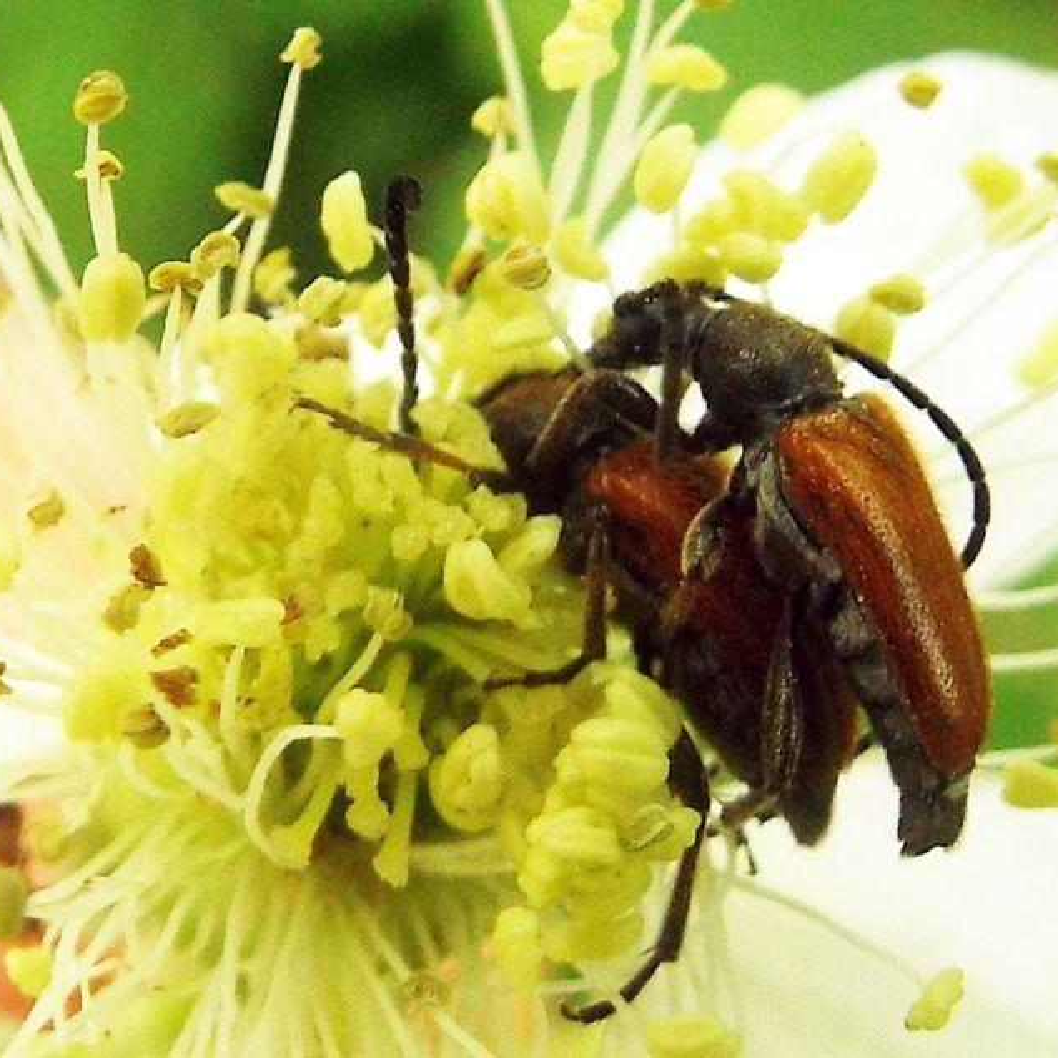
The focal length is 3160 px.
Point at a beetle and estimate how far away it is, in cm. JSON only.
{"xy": [667, 616], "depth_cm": 4.2}
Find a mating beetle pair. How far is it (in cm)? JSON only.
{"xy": [751, 556], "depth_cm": 4.2}
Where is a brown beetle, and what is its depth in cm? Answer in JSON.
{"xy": [830, 524], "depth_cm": 4.1}
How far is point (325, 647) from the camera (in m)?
0.04
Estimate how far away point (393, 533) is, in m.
0.04
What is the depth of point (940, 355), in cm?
5.2
